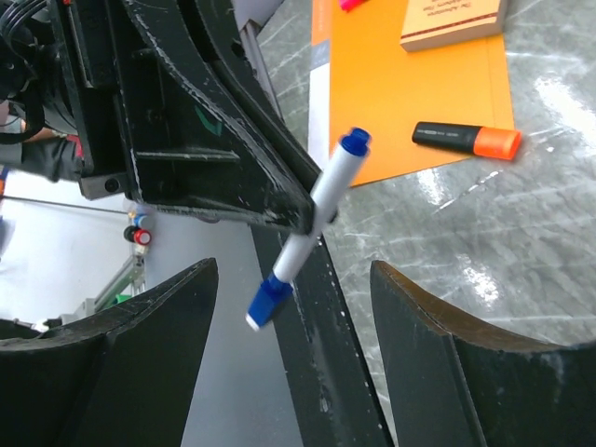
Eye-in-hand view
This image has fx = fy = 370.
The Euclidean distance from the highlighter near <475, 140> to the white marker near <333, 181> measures 0.28 m.
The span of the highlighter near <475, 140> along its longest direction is 0.10 m.
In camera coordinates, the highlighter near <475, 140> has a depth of 0.34 m.
